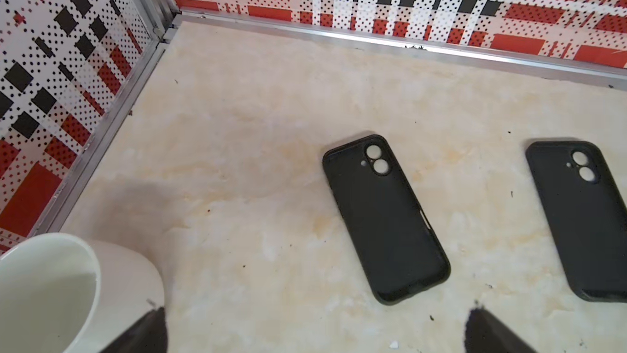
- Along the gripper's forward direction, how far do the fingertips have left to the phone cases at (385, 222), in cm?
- 18.0 cm.
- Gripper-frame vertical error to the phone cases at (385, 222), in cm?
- You'd move 10.6 cm down.
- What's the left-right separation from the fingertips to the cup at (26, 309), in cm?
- That's 20.2 cm to the left.
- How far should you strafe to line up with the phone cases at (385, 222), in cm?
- Roughly 7.0 cm to the right.
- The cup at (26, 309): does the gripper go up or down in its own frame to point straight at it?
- It's down in the gripper's frame.
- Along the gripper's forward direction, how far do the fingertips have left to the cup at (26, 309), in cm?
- 9.0 cm forward.
